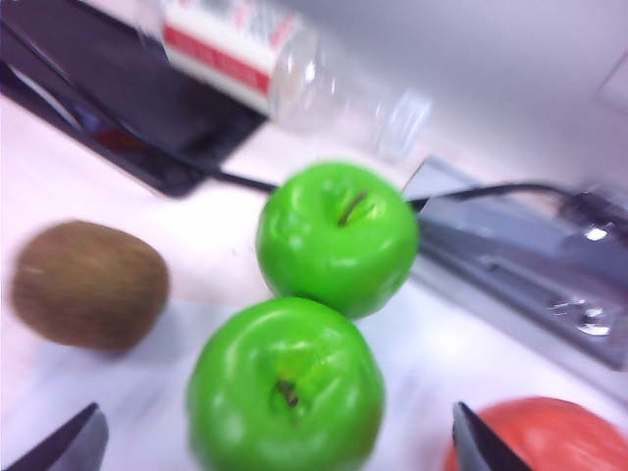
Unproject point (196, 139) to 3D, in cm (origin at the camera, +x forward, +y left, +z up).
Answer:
(29.8, 8.2, 6.3)

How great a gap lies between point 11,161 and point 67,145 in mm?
35

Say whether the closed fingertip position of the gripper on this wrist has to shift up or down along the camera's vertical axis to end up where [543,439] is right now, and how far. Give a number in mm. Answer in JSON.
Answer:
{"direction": "down", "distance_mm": 35}

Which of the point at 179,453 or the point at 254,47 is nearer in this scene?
the point at 179,453

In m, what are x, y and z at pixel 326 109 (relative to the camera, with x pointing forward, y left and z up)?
(0.295, -0.004, 0.082)

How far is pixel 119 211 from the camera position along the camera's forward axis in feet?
0.907

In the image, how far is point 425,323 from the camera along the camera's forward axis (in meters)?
0.251

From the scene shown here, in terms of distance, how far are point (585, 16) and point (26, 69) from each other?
0.359 m

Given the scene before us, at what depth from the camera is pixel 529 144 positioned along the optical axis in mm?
283

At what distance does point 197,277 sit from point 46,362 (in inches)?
3.33

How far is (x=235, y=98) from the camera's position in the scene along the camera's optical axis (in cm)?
31.4

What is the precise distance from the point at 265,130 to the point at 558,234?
0.200 meters

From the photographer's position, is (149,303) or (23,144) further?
(23,144)

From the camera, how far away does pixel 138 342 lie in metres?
0.234

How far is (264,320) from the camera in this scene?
174 millimetres

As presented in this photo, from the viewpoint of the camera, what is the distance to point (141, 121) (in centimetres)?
30.2

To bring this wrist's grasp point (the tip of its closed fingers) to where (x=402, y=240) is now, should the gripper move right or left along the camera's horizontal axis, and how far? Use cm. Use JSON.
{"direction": "right", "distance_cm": 4.6}

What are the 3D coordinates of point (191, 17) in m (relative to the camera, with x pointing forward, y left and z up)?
(0.286, 0.081, 0.138)

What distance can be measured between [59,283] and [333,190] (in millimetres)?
127

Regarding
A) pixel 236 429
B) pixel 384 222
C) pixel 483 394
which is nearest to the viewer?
pixel 236 429

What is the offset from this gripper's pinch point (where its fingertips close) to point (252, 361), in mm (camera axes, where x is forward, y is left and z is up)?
(67, 15, -9)

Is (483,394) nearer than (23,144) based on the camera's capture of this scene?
Yes

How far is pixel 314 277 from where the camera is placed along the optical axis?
19.1 centimetres

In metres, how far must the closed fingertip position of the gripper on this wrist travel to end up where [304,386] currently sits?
0.065

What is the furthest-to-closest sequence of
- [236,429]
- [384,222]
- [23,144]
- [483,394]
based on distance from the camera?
[23,144]
[483,394]
[384,222]
[236,429]

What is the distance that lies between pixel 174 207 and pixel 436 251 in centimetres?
16.3

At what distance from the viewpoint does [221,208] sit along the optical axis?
0.283m
